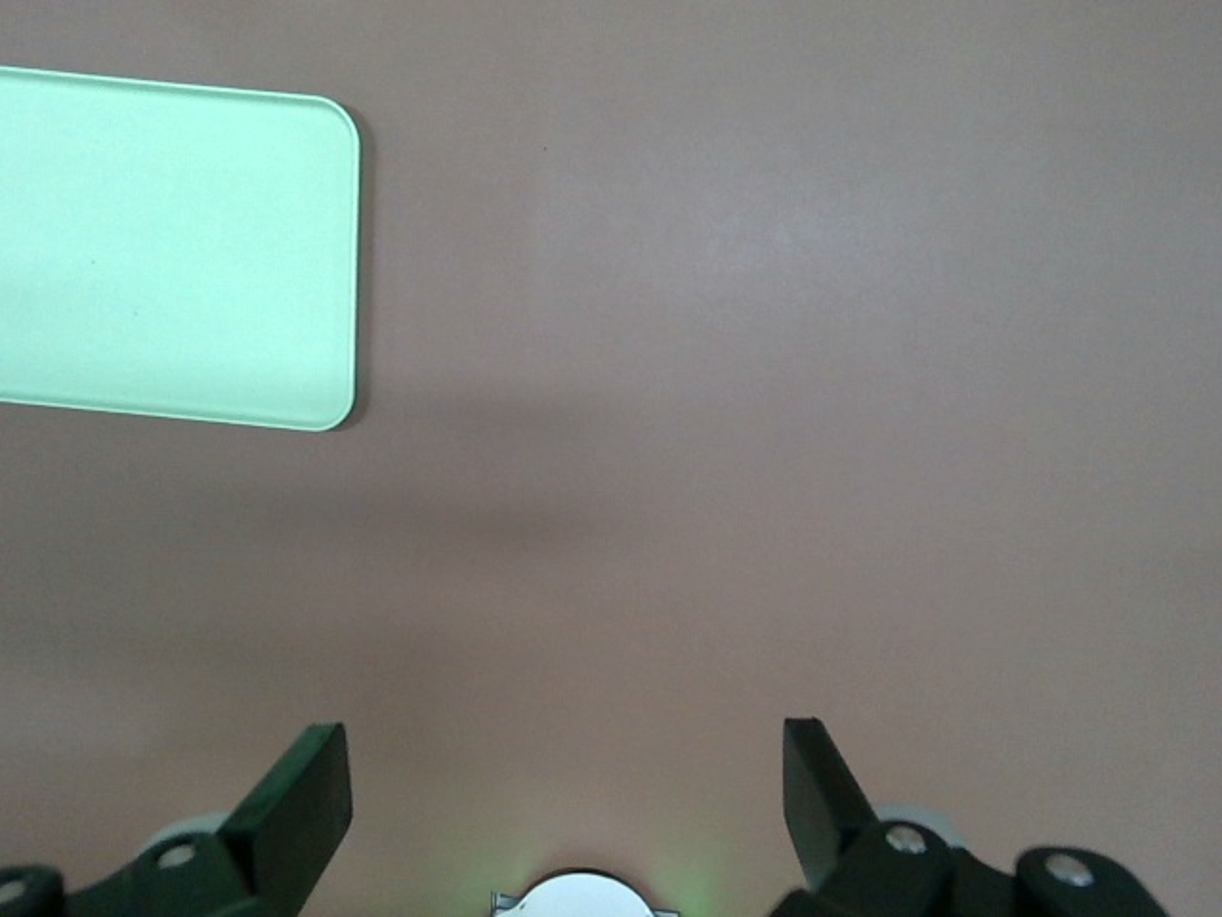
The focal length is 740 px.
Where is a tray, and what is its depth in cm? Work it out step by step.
Pixel: (180, 218)
Edge pixels: (160, 416), (191, 87)
Apparent size = √((191 - 160)² + (416 - 87)²) = 330 px
Real size ≈ 26.9 cm
Depth = focal length × real size / apparent size = 740 × 26.9 / 330 = 60.3 cm
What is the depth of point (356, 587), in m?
0.659
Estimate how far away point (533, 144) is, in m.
0.578
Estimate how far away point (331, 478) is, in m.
0.639
